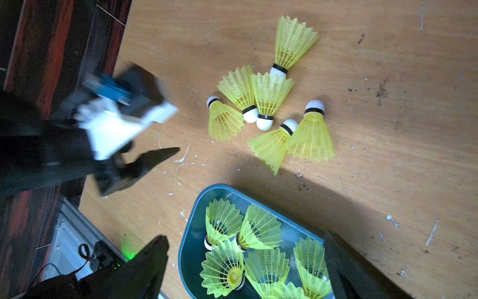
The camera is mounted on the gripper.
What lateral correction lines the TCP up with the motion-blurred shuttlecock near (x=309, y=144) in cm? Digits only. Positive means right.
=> +10
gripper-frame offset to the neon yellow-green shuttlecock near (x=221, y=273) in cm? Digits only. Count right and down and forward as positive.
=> [-3, +18, +9]
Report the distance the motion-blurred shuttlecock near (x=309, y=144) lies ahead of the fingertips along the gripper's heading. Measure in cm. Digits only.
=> 16
